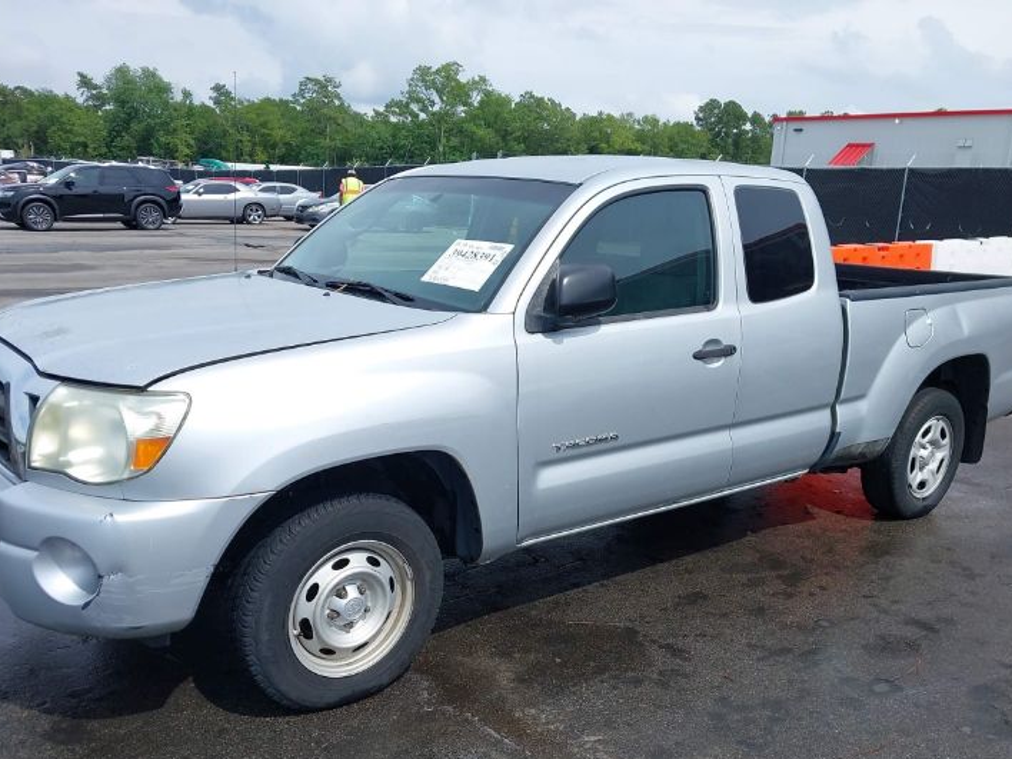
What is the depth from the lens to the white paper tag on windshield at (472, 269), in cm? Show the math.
Edge pixels: (420, 281), (513, 245)
Physical span across the line of sight ≈ 38.7 cm
Span in pixels = sqrt((513 - 420)^2 + (281 - 245)^2) = 100 px
Focal length ≈ 1070 px
Distance from the camera = focal length * physical span / span in pixels = 1070 * 38.7 / 100 = 414.1 cm
